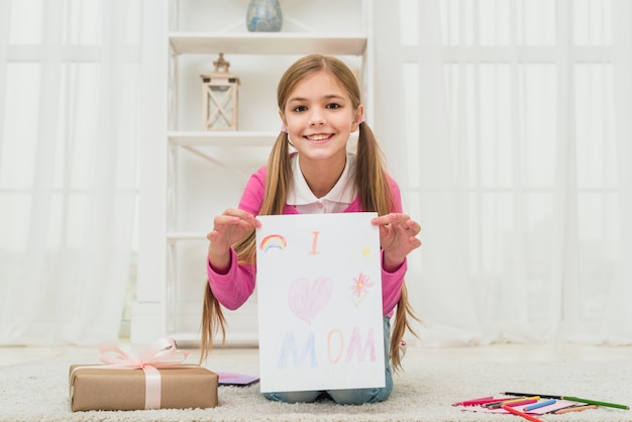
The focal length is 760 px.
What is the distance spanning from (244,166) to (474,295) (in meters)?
0.90

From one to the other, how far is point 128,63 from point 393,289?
156 centimetres

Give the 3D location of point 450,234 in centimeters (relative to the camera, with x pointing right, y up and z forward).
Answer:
(45, -8, 254)

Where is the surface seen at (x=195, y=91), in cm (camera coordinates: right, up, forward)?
(-43, 42, 269)

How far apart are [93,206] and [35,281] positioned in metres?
0.31

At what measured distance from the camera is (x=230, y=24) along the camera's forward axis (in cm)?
270

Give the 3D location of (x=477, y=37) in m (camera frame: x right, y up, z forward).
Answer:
(0.55, 0.59, 2.59)

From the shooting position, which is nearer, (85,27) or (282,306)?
(282,306)

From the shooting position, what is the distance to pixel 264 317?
125cm

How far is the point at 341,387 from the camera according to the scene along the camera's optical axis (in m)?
1.25

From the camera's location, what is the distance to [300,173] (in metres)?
1.51

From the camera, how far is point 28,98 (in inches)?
102

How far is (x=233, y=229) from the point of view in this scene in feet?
4.14

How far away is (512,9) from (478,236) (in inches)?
31.0

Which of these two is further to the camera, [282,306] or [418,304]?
[418,304]

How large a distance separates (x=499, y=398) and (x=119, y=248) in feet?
5.08

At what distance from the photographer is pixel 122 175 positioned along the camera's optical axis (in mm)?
2549

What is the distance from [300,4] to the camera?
270 cm

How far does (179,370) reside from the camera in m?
1.30

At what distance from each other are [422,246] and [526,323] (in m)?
0.42

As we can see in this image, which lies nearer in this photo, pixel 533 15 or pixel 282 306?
pixel 282 306
